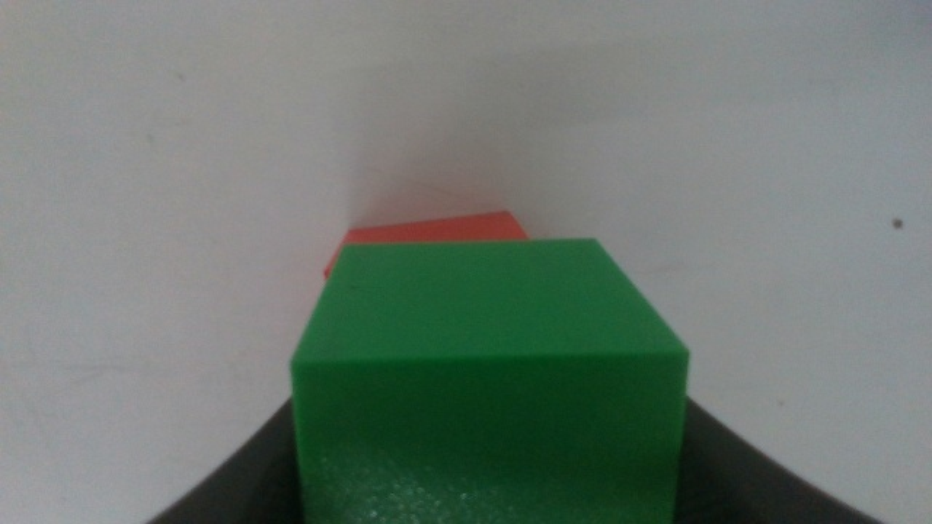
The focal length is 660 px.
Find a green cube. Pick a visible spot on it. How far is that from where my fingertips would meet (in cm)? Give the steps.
Where the fingertips would meet: at (493, 423), depth: about 11.9 cm
Green cube: at (490, 363), depth: about 8.6 cm
Forward = object depth - fingertip depth = 8.6 - 11.9 = -3.3 cm
Right of the fingertips: about -0.2 cm
Down from the fingertips: about -1.6 cm
Straight-line distance = sqrt(forward^2 + right^2 + down^2) = sqrt((-3.3)^2 + (-0.2)^2 + (-1.6)^2) = 3.7 cm
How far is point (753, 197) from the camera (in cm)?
20.5
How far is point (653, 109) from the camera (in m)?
0.197
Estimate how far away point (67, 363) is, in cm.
20.1
